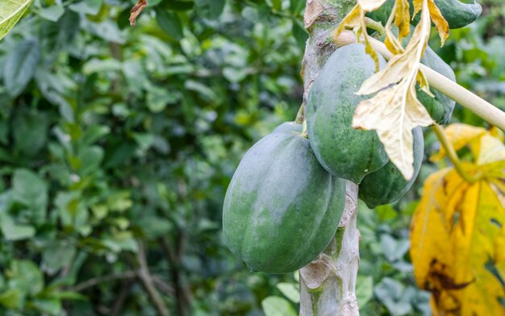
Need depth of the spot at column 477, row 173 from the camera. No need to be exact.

about 160 cm

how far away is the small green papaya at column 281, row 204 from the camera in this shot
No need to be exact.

about 107 cm

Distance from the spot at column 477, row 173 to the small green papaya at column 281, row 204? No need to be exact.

about 63 cm

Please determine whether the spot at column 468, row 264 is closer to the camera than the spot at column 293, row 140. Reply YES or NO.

NO

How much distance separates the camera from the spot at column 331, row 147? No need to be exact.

about 102 cm

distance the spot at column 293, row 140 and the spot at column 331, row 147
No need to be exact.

about 9 cm

